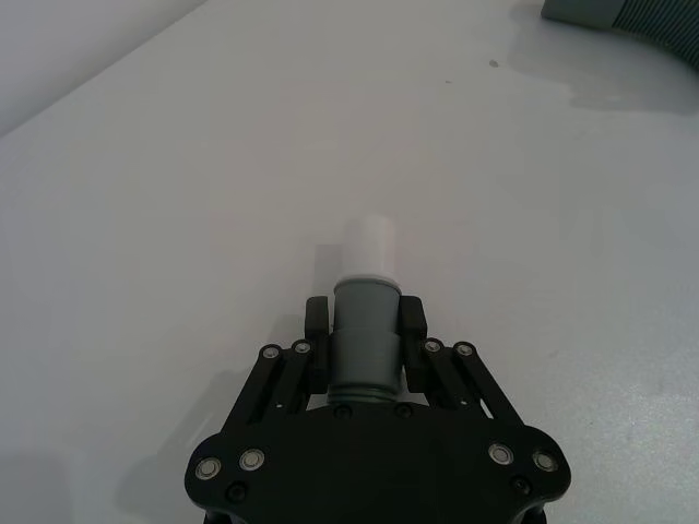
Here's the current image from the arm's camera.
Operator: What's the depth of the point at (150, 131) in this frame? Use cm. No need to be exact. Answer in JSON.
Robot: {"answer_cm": 21}
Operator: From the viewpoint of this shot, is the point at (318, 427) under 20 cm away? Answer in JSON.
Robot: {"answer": true}
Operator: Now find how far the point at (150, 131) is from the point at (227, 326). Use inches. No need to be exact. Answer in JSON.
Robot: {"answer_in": 4}
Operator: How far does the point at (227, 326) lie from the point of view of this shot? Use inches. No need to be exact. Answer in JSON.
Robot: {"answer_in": 6}
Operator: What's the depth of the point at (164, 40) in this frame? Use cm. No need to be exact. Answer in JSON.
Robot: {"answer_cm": 24}
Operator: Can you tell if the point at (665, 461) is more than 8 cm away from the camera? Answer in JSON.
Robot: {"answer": true}
